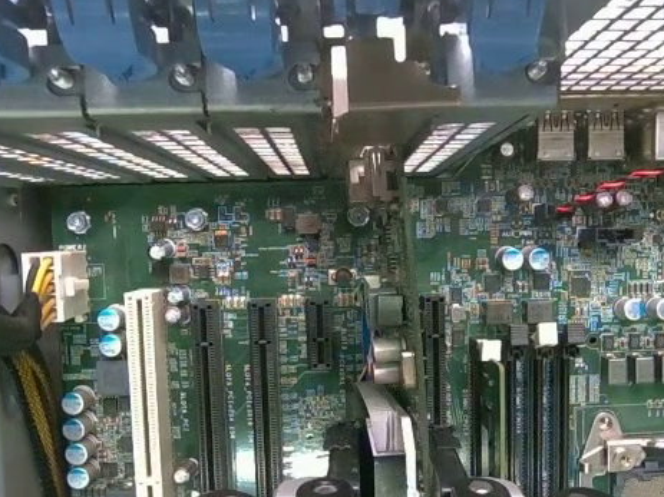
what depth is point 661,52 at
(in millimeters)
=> 132 millimeters
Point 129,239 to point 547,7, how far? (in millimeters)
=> 163 millimeters
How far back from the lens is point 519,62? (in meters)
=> 0.092 meters
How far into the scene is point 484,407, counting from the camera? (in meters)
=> 0.199 meters
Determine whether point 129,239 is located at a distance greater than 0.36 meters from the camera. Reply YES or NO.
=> NO
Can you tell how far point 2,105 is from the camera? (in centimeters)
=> 9.9 centimeters
